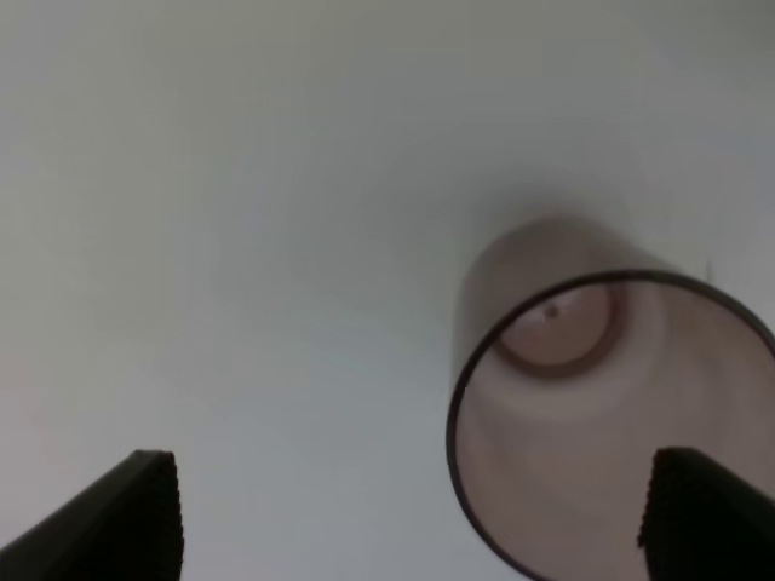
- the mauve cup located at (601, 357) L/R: right
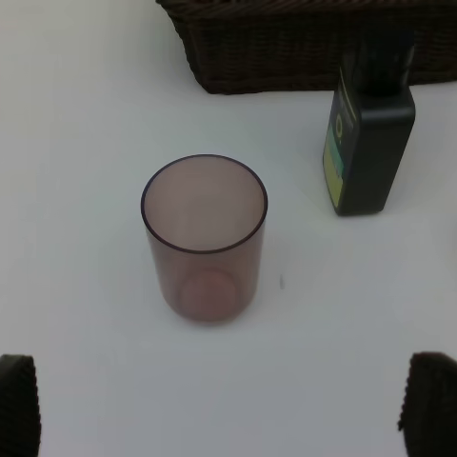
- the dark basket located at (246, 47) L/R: right
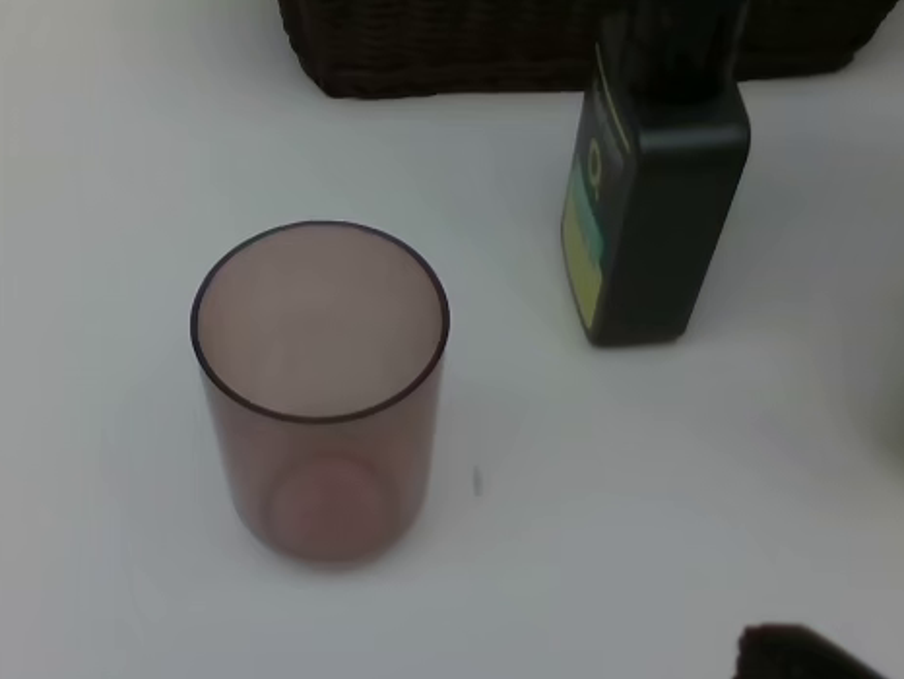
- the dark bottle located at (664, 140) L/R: right
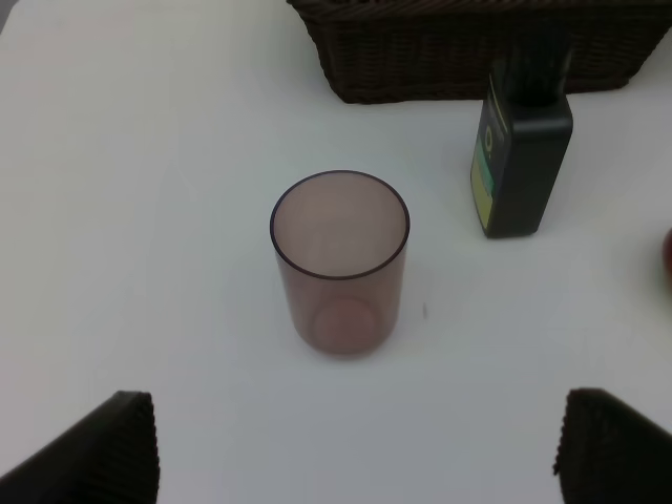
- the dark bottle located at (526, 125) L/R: right
